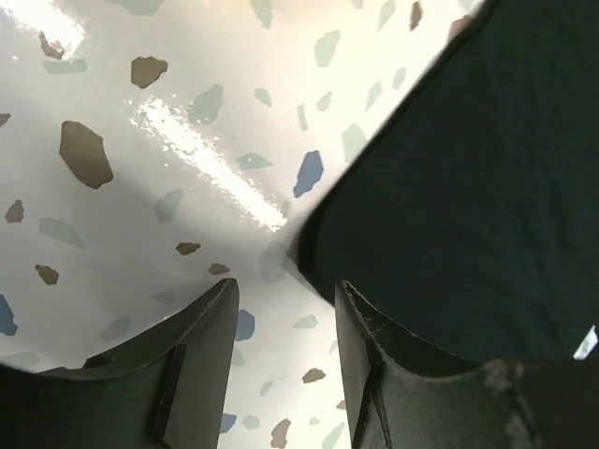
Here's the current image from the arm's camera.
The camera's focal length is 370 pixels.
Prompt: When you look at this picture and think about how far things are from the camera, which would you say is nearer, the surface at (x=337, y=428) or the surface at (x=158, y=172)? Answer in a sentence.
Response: Of the surface at (x=337, y=428) and the surface at (x=158, y=172), the one in front from the camera's view is the surface at (x=158, y=172).

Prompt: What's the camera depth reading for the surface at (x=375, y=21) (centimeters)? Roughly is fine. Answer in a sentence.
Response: Relative to the camera, the surface at (x=375, y=21) sits at a depth of 16 cm.

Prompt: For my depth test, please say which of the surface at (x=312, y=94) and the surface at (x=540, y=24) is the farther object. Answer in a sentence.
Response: When the surface at (x=312, y=94) and the surface at (x=540, y=24) are compared by camera distance, the farther is the surface at (x=540, y=24).

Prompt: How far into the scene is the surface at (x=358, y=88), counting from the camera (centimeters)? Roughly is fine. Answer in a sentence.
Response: The surface at (x=358, y=88) has a depth from the camera of 16 cm.

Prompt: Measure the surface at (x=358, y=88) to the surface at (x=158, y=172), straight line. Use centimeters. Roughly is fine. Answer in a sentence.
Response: The vector from the surface at (x=358, y=88) to the surface at (x=158, y=172) has a length of 9 cm.

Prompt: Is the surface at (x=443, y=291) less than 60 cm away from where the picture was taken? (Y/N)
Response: Y

